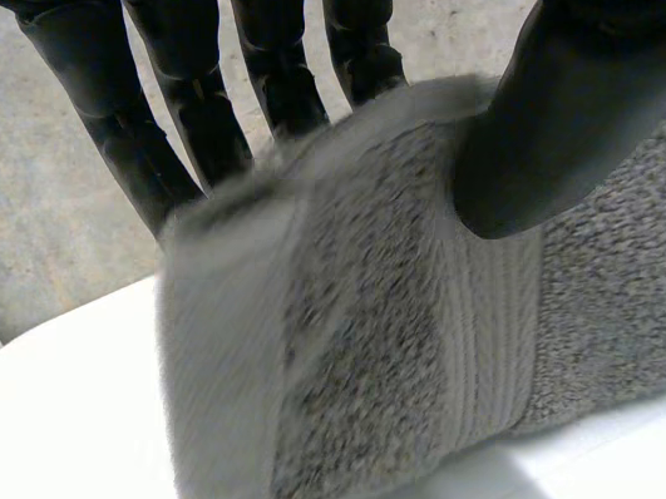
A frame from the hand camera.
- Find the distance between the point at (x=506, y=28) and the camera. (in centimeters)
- About 68.8 cm
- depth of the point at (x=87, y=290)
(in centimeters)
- About 63.1 cm
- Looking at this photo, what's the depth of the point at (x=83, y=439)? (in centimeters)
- About 33.2 cm
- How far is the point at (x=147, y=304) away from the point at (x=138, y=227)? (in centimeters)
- About 11.8 cm
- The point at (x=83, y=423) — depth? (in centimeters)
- About 35.2 cm
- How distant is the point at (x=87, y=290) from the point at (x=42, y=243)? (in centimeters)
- About 7.7 cm
